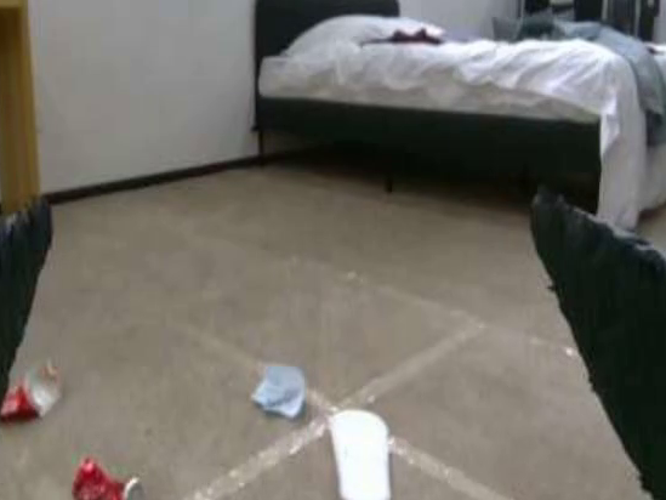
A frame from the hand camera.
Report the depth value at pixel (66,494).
About 0.97m

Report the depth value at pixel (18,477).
About 1.00m

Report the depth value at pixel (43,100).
About 2.62m

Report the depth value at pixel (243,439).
About 1.15m

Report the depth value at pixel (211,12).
About 3.32m

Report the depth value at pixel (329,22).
About 3.72m

